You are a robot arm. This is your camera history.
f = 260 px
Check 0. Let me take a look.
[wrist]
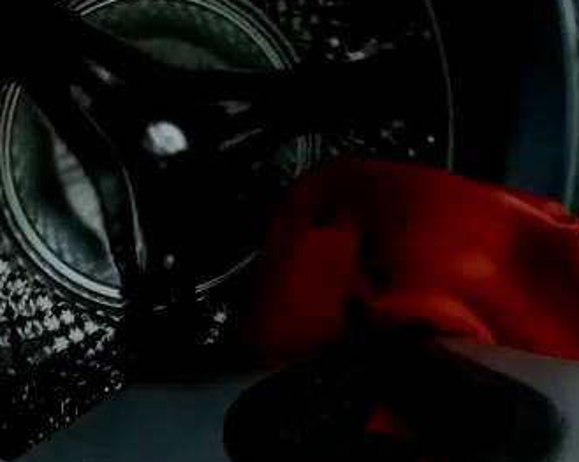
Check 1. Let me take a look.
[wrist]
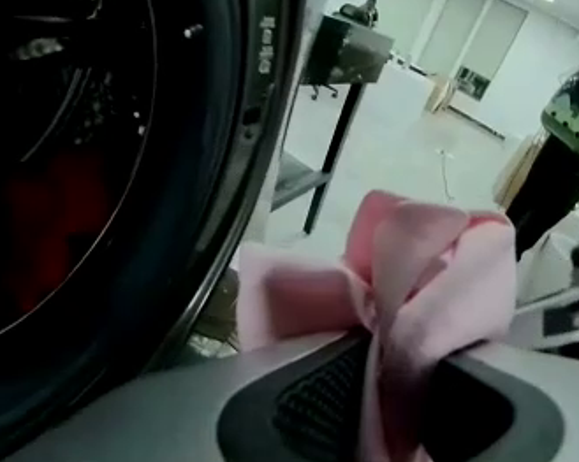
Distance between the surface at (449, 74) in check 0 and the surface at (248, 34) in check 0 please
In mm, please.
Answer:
Measured point to point, the surface at (449, 74) in check 0 and the surface at (248, 34) in check 0 are 414 millimetres apart.
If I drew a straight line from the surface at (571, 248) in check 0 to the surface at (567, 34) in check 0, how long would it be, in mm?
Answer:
Between the surface at (571, 248) in check 0 and the surface at (567, 34) in check 0, the distance is 122 millimetres.
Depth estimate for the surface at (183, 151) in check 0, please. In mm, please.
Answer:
The range from the camera to the surface at (183, 151) in check 0 is 447 millimetres.
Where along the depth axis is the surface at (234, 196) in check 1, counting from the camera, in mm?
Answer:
The distance between the lens and the surface at (234, 196) in check 1 is 302 millimetres.
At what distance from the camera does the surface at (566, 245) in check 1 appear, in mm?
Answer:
The camera depth at the surface at (566, 245) in check 1 is 866 millimetres.
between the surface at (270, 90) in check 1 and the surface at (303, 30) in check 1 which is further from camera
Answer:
Comparing the surface at (303, 30) in check 1 and the surface at (270, 90) in check 1, the more distant object is the surface at (270, 90) in check 1.
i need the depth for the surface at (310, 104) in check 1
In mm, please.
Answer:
The camera depth at the surface at (310, 104) in check 1 is 2678 millimetres.
